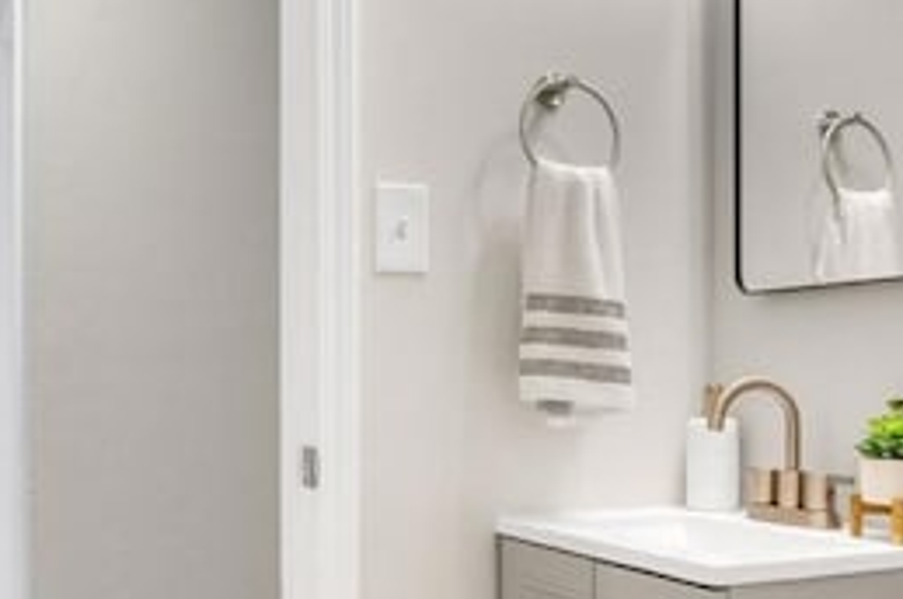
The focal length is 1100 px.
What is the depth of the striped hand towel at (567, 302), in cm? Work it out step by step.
Edges: (572, 163), (572, 414)
Actual span: about 35.4 cm
Span in the image = 414 - 163 = 251 px
Distance from the camera = focal length * actual span / span in the image = 1100 * 35.4 / 251 = 155.1 cm
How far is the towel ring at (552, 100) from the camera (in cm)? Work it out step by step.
Edges: (517, 123), (621, 123)
Actual span: about 15.3 cm
Span in the image = 621 - 517 = 104 px
Distance from the camera = focal length * actual span / span in the image = 1100 * 15.3 / 104 = 161.8 cm
